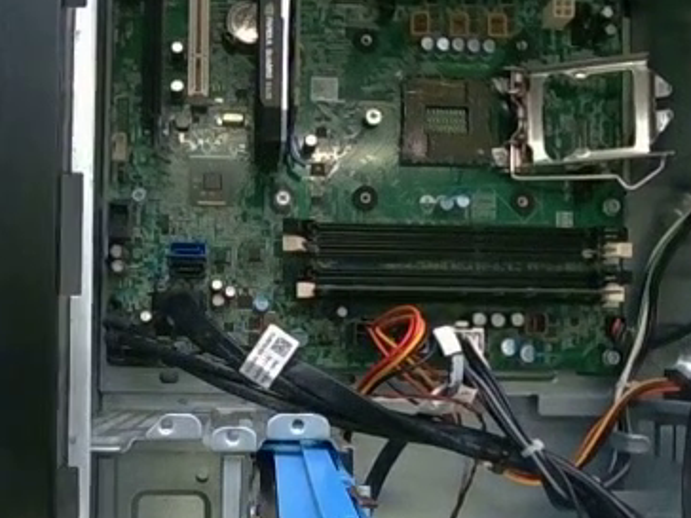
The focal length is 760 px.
**Question:** From the camera's point of view, is the spot at (414, 498) more than 17 cm away?
**Answer:** yes

**Question:** I want to know how far the spot at (437, 490) is from the camera. Measure in centimeters.
**Answer:** around 36.6 cm

**Question:** Please give distance of the spot at (78, 164) from the spot at (684, 346). Measure in centimeters.
**Answer:** around 30.9 cm

**Question:** Tell me the distance from the viewpoint to the spot at (147, 185). Measure in centimeters.
**Answer:** around 34.5 cm

**Question:** Which is further into the scene, the spot at (78, 164) or the spot at (684, 346)?
**Answer:** the spot at (684, 346)

**Question:** Tell me how far it is between the spot at (414, 498) and the spot at (437, 490). Measure in centimeters.
**Answer:** around 1.2 cm

**Question:** What's the depth of the spot at (200, 131) in this frame? Measure in centimeters.
**Answer:** around 35.3 cm

